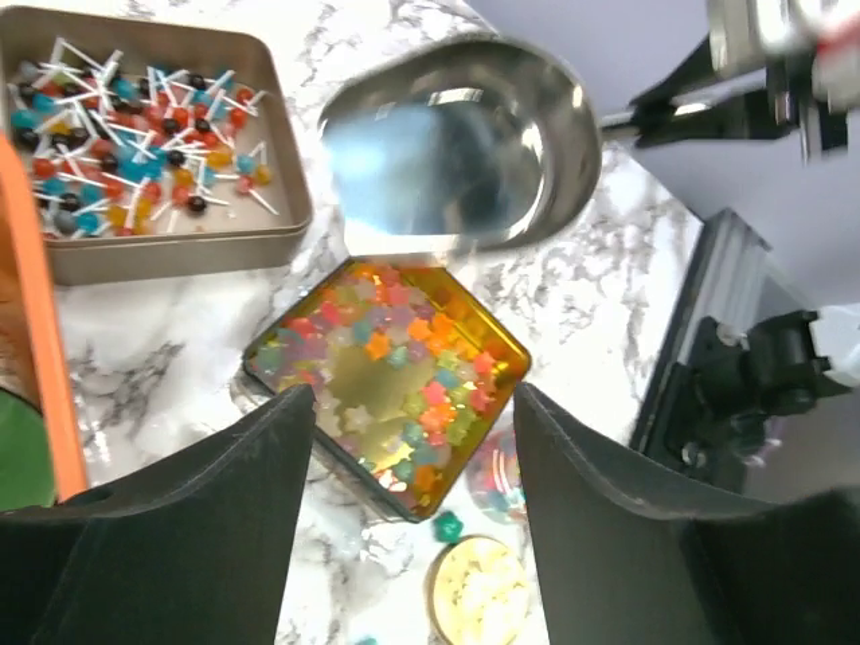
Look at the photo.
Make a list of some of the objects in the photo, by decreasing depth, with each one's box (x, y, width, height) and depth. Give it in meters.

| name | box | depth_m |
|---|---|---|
| star-shaped gummy candy | [473, 352, 23, 23] | 0.470 |
| green candy | [437, 349, 23, 23] | 0.457 |
| star-shaped gummy candy | [470, 388, 22, 25] | 0.456 |
| star-shaped gummy candy | [387, 284, 23, 21] | 0.454 |
| star-shaped gummy candy | [408, 318, 23, 23] | 0.453 |
| green candy | [447, 386, 25, 20] | 0.450 |
| star-shaped gummy candy | [353, 278, 25, 24] | 0.441 |
| star-shaped gummy candy | [422, 380, 24, 26] | 0.440 |
| green candy | [387, 345, 21, 25] | 0.439 |
| star-shaped gummy candy | [366, 332, 24, 28] | 0.433 |
| green candy | [402, 392, 24, 26] | 0.431 |
| green candy | [400, 421, 25, 26] | 0.421 |
| clear glass jar | [466, 425, 61, 99] | 0.409 |
| green candy | [391, 460, 24, 24] | 0.408 |
| star-shaped gummy candy | [344, 404, 30, 29] | 0.406 |
| green candy | [433, 511, 31, 33] | 0.405 |
| gray metal baking pan | [0, 7, 312, 278] | 0.371 |
| green round object | [0, 390, 55, 122] | 0.249 |
| orange container | [0, 136, 89, 365] | 0.201 |

